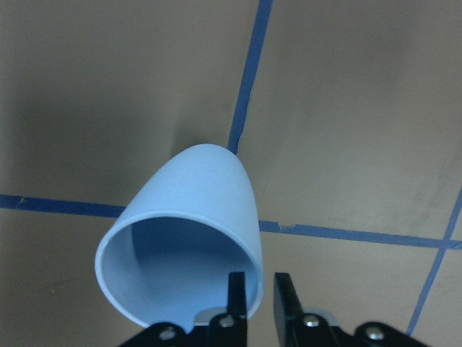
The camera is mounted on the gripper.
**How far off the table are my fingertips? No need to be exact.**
~12 centimeters

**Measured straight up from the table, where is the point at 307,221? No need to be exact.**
~0 centimeters

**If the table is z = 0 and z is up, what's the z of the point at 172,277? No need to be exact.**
~9 centimeters

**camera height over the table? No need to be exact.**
~25 centimeters

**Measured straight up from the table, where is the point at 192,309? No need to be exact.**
~10 centimeters

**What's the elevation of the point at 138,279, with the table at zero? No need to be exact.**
~9 centimeters

